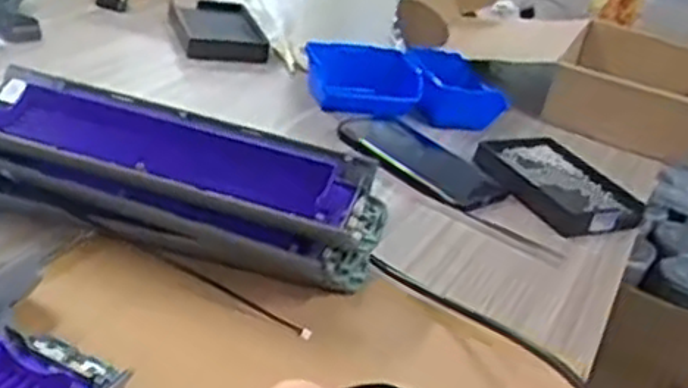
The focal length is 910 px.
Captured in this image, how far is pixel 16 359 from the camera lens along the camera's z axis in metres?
0.467

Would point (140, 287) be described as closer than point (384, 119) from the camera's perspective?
Yes

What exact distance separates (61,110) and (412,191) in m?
0.322

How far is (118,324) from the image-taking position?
53.2cm

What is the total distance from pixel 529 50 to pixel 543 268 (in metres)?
0.593

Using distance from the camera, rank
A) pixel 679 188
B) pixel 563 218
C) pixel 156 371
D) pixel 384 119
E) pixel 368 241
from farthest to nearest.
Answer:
1. pixel 679 188
2. pixel 384 119
3. pixel 563 218
4. pixel 368 241
5. pixel 156 371

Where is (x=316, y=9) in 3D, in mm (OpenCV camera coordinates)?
(-34, -225, 1119)

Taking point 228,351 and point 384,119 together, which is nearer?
point 228,351

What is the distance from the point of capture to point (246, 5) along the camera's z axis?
3.720ft

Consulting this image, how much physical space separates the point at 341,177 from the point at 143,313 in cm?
16.1

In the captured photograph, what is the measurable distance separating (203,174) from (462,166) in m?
0.358

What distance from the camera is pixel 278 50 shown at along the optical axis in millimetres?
1085

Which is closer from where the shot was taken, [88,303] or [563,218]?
[88,303]

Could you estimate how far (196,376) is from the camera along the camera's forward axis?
1.689ft

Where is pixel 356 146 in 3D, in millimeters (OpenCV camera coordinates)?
(12, -46, 887)

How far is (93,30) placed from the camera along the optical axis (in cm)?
108.4

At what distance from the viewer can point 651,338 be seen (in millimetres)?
991

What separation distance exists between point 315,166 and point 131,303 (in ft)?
0.492

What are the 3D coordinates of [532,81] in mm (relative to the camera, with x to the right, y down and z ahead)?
(221, -131, 1081)

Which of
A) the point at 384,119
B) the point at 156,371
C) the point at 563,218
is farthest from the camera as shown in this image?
the point at 384,119

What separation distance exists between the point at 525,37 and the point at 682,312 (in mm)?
450

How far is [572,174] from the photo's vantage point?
890mm

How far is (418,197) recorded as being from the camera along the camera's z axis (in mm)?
810
